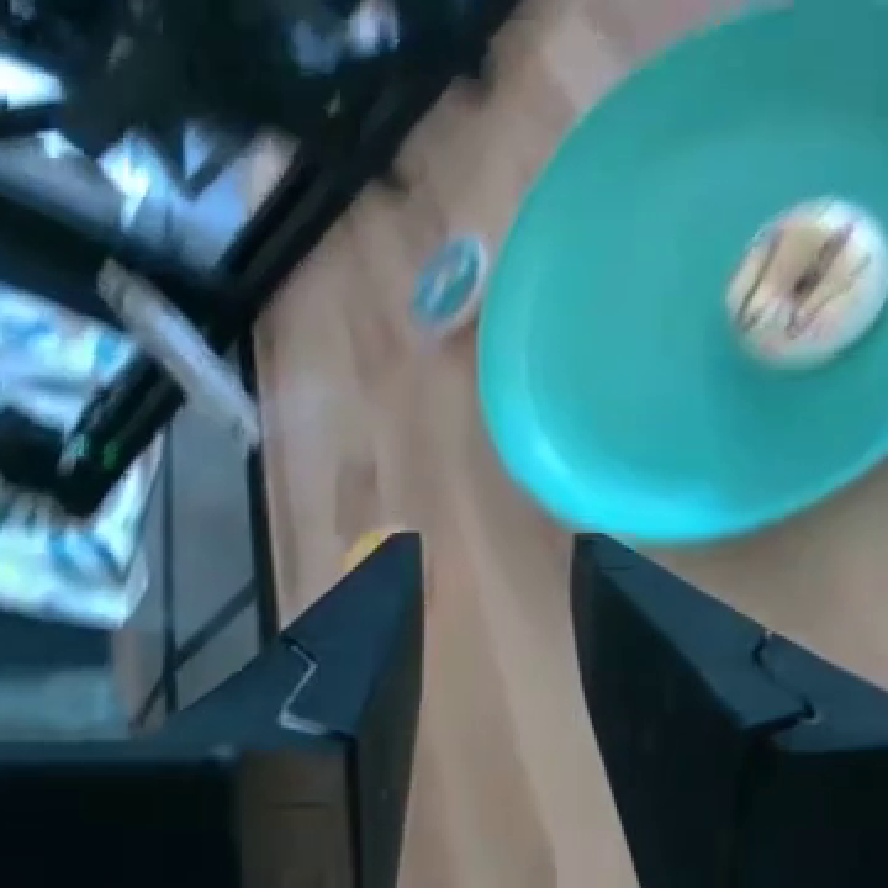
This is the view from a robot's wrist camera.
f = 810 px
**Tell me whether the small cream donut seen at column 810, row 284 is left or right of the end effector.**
Looks like right.

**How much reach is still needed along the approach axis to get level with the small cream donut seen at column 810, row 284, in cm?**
Roughly 14.2 cm.

